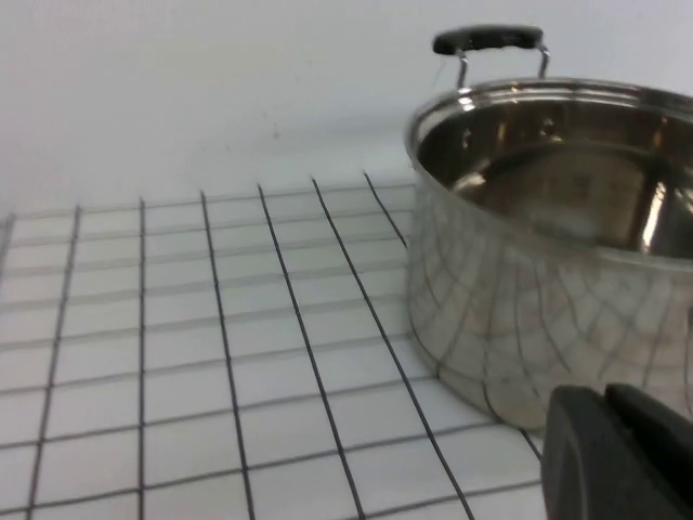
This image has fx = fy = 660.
Can you measure the point at 21,387 to the point at 559,343 (millimeters)?
Looks like 293 mm.

Give the depth of the point at 508,425 relative to the camera. Give it in millimeters.
365 mm from the camera.

How much farther into the scene does the point at 214,405 lie than the point at 559,343 (millimeters)?
The point at 214,405 is 53 mm farther back.

Please tell me whether the point at 21,387 or the point at 34,43 is farther from the camera.
My answer is the point at 34,43.

Give me the range from the camera to the point at 410,455. Give it in millimeters.
Somewhere near 345 mm.

The point at 410,455 is how far from the point at 220,278 (millimeters)?
Around 201 mm, point to point.

Could you work out the distance between the point at 214,405 and the point at 508,425 (millimeters)?
About 163 mm.

The point at 220,278 is less than 900 mm from camera, true? (Y/N)
Y

